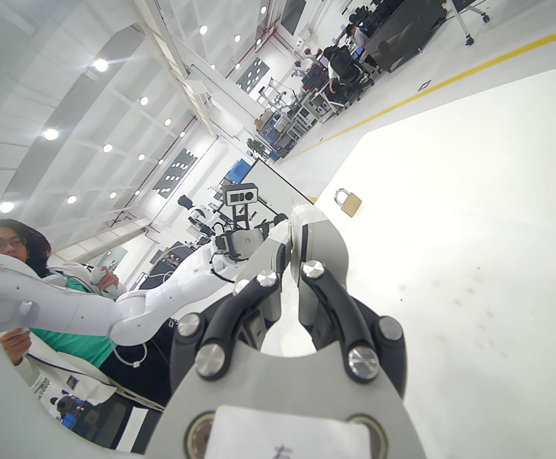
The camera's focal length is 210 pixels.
[request] Between the point at [157, 162] and the padlock at pixel [346, 201], what's closest to the camera?
[reply] the padlock at pixel [346, 201]
[request] Judge whether the point at [444, 46] lies more than 5ft away from the camera. Yes or no?
[reply] yes
[request] Depth of the point at [347, 118] from the viewer (feet)?
[reply] 13.1ft
[request] I'd like the distance from the camera to the point at [368, 253]. (in feet)
[reply] 1.2ft
